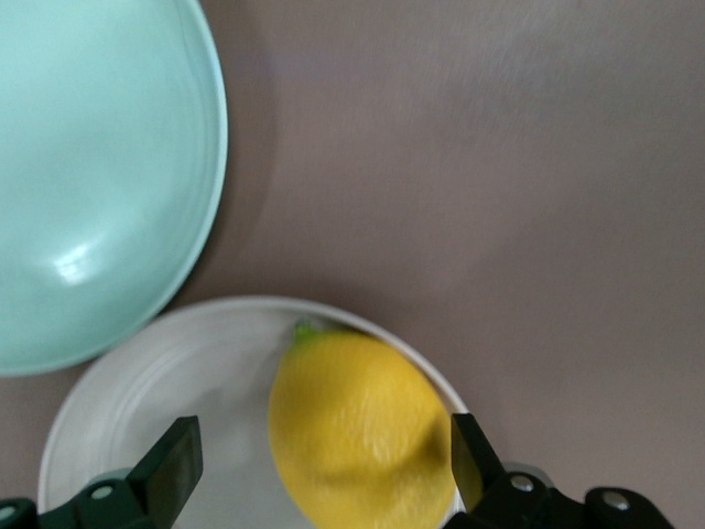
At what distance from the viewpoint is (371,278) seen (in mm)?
190

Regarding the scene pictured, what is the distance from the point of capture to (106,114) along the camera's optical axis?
0.173 metres

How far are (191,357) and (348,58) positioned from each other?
0.144 meters

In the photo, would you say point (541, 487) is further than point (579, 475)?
No

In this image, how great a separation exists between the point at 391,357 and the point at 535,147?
10.7 cm

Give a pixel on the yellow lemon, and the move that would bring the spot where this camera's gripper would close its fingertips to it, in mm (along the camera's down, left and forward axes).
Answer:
(358, 430), offset (-6, -12, -24)

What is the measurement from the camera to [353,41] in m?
0.174

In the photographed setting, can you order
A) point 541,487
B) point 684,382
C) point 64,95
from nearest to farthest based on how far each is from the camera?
point 541,487
point 64,95
point 684,382

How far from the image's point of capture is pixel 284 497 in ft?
0.663

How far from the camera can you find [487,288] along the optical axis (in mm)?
189

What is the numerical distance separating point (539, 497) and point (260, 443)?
13.4cm

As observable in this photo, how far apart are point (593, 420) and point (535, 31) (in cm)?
17.4

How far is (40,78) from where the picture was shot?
0.560 feet

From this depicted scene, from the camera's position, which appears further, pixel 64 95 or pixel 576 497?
pixel 576 497

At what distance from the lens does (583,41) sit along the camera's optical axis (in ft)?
0.563

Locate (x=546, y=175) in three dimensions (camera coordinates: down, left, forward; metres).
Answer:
(-0.039, -0.082, 0.181)

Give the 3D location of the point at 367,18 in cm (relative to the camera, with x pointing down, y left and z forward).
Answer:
(-10.1, -0.5, 17.3)

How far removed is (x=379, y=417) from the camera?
143mm
